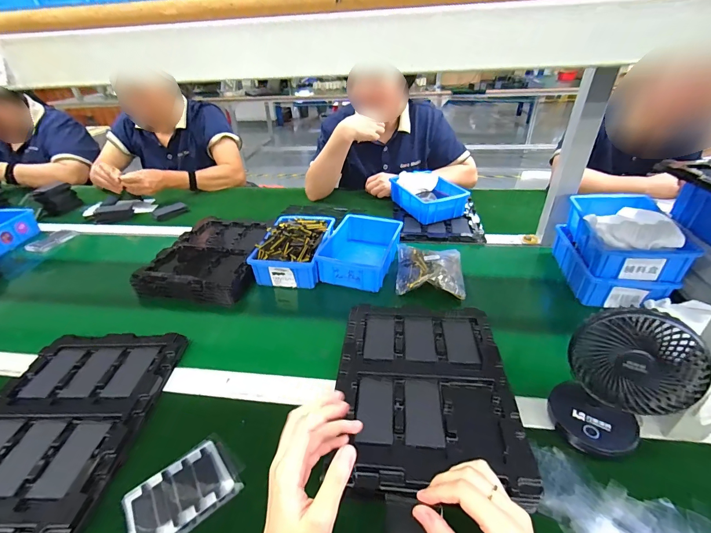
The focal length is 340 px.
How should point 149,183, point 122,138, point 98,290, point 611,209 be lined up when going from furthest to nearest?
point 122,138 > point 149,183 > point 98,290 > point 611,209

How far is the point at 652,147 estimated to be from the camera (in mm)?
971

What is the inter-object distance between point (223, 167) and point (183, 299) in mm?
637

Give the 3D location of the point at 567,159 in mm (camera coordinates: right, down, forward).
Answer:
(418, -212, 667)

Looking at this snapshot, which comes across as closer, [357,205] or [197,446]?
[197,446]

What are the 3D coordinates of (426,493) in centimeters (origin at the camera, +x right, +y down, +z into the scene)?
(5.8, 18.6, 27.7)

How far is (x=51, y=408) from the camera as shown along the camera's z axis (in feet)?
1.464

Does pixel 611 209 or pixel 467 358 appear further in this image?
pixel 611 209

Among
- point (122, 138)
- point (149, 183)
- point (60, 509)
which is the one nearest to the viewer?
point (60, 509)

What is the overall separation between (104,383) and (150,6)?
0.473 metres

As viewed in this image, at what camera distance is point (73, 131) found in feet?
4.250

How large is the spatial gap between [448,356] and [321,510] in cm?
27.3

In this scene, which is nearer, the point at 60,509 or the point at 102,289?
the point at 60,509

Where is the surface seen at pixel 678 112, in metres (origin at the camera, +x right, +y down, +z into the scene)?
(0.850, -0.406, 0.888)

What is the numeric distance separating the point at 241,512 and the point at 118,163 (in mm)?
1277

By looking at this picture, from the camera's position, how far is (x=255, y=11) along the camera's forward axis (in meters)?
0.265

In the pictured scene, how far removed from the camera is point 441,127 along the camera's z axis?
102.9cm

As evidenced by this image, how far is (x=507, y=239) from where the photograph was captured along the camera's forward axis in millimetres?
814

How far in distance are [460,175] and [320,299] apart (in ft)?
2.131

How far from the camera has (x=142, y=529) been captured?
0.341 meters

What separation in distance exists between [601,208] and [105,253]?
5.345 feet

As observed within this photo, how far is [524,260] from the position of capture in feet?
2.625

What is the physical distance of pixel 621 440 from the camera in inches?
14.67
